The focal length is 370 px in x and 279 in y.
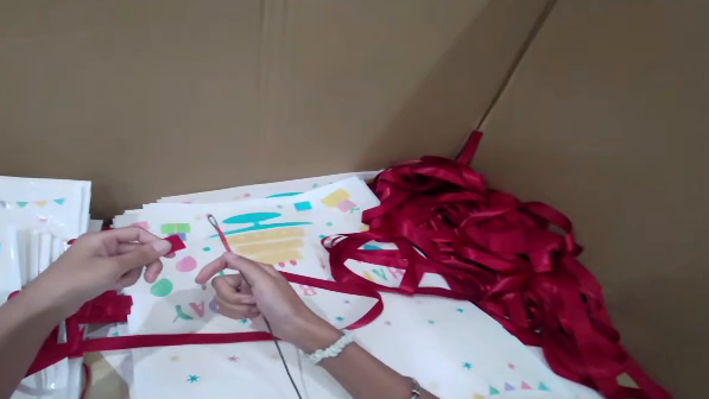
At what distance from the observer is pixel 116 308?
363 millimetres

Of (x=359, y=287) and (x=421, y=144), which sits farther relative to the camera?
(x=421, y=144)

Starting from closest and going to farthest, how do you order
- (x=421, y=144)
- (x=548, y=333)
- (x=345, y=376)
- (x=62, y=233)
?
(x=345, y=376), (x=62, y=233), (x=548, y=333), (x=421, y=144)

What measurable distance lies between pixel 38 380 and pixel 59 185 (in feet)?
0.973

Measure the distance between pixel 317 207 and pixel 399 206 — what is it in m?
0.131

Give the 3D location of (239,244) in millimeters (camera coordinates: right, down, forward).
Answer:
(-165, 83, 513)

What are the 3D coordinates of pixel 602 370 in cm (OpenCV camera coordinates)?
(27.2, 25.1, 42.5)

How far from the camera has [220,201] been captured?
58.8 centimetres

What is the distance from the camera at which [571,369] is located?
0.433 m

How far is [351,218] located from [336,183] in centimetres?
9.9

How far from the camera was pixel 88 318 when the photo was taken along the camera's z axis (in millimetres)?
334

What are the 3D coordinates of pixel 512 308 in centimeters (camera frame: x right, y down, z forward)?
(20.7, 19.2, 51.2)

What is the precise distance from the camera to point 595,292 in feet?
1.736

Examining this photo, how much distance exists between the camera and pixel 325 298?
454 millimetres

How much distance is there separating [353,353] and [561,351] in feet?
0.956

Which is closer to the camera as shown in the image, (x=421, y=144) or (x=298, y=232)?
(x=298, y=232)

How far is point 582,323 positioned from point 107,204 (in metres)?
0.678

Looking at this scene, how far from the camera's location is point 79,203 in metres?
0.409

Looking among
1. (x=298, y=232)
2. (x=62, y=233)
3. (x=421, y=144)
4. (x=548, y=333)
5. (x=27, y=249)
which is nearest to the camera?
(x=27, y=249)

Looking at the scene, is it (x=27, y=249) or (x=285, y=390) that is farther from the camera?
(x=27, y=249)

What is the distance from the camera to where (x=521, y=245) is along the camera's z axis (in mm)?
571

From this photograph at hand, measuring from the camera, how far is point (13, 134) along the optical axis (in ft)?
1.454

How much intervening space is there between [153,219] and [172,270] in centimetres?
13.3
